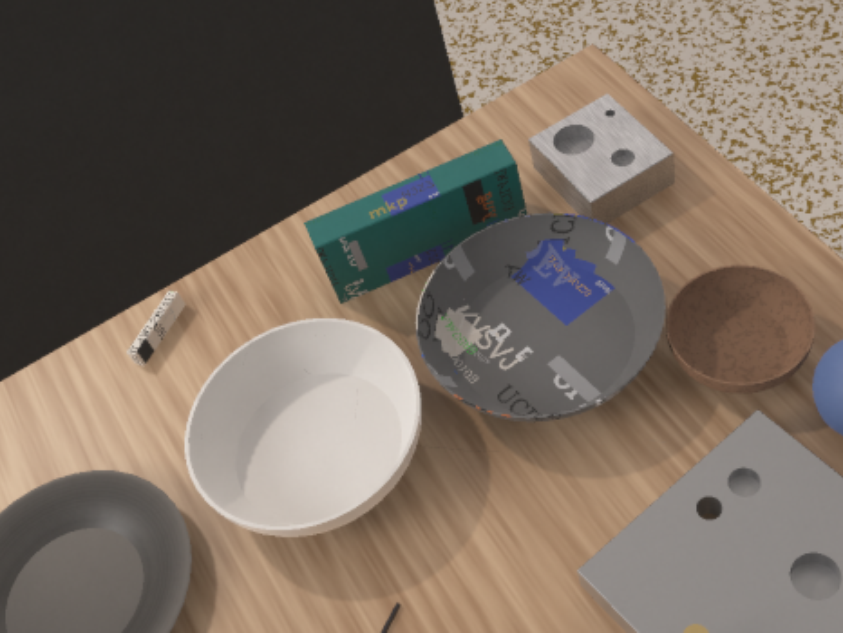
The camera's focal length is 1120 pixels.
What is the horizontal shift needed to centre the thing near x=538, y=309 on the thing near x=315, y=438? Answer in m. 0.15 m
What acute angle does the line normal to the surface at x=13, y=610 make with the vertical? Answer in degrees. 2 degrees
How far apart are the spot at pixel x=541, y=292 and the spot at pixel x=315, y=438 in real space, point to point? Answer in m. 0.16 m
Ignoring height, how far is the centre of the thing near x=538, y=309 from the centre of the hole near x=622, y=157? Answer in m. 0.13 m
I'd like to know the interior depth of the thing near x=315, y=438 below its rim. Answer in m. 0.03 m
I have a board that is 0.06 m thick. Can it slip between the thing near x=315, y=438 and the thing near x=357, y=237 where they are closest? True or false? false
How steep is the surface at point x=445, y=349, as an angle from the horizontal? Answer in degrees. 49 degrees
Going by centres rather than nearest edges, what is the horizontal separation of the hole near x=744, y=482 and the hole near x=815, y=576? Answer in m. 0.06 m
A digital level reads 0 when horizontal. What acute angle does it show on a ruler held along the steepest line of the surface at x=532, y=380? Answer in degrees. 0 degrees
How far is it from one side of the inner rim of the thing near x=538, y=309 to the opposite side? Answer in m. 0.14 m
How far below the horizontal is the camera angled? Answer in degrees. 52 degrees
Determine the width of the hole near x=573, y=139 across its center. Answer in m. 0.03 m
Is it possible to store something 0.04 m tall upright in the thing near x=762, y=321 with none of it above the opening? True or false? false
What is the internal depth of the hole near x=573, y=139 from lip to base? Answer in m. 0.01 m
